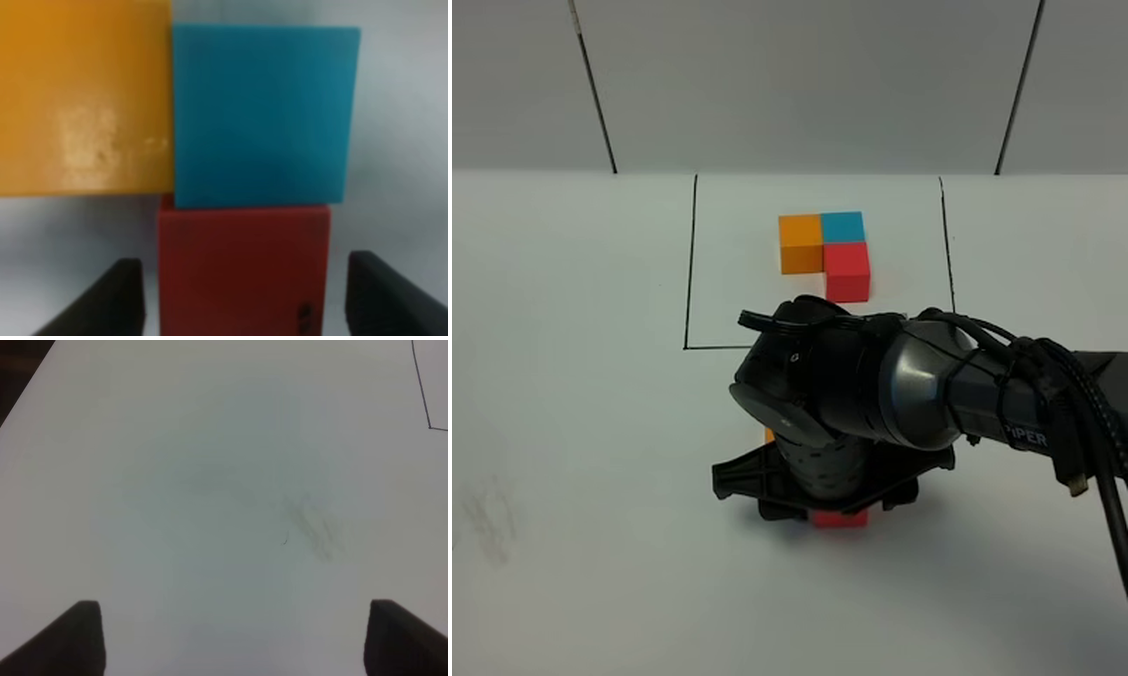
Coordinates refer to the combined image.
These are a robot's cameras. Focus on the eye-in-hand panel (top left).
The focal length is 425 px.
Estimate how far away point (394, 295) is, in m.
0.091
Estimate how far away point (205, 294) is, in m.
0.102
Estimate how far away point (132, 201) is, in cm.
13.1
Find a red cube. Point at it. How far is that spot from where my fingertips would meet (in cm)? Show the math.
Where the fingertips would meet: pixel (234, 274), depth ≈ 12.0 cm
Red cube: pixel (241, 269), depth ≈ 10.2 cm
Forward = object depth - fingertip depth = 10.2 - 12.0 = -1.8 cm
Right of the fingertips ≈ 0.1 cm
Down from the fingertips ≈ -0.6 cm
Straight-line distance = √(forward² + right² + down²) = √((-1.8)² + 0.1² + (-0.6)²) = 1.9 cm
